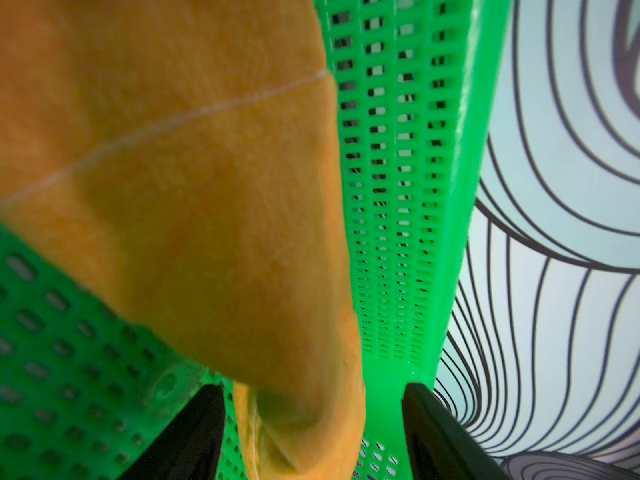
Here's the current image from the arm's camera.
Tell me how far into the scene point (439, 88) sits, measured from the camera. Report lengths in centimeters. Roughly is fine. 10
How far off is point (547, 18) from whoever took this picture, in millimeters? 109
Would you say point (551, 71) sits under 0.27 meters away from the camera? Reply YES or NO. YES
